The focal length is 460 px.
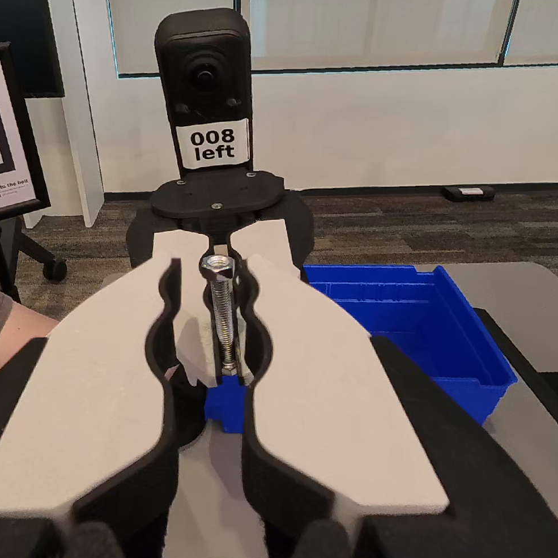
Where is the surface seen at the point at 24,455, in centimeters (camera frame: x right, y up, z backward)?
(-4.0, -2.8, -6.5)

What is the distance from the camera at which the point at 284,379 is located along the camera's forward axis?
8.6cm

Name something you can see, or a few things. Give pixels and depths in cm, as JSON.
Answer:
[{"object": "bolt", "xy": [225, 320], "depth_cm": 15.1}]

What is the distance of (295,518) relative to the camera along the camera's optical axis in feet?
0.233

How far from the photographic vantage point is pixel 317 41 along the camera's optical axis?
8.977 ft

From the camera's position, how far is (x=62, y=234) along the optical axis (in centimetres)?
247.8

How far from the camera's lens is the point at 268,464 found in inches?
2.77

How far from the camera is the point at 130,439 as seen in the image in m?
0.070

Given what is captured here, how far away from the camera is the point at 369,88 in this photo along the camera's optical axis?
9.315 feet

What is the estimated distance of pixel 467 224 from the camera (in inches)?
110.62
